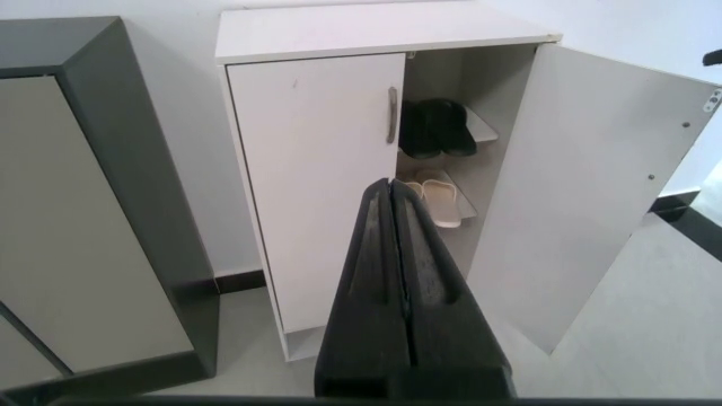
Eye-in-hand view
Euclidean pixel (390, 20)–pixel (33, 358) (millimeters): 903
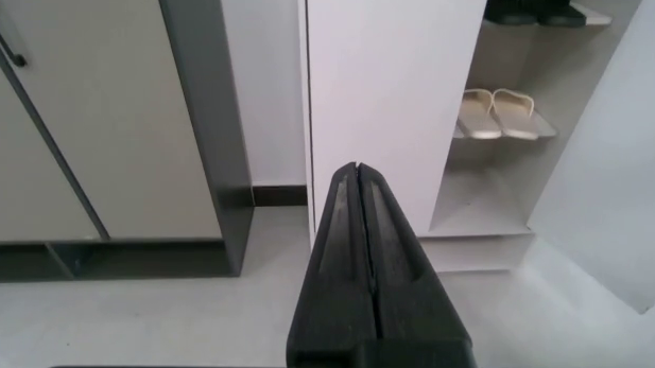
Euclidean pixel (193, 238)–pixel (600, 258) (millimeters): 767
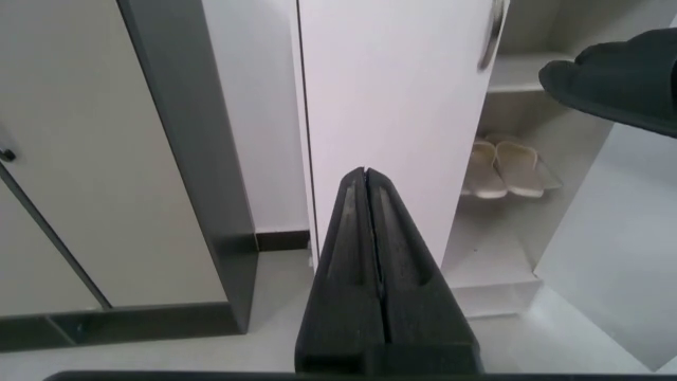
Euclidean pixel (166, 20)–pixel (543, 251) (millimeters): 776
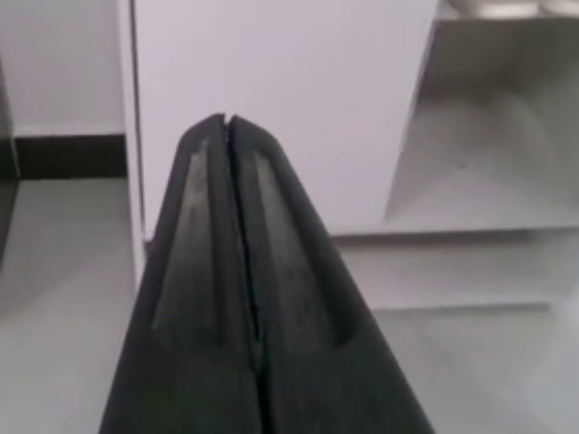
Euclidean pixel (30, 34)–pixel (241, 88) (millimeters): 358
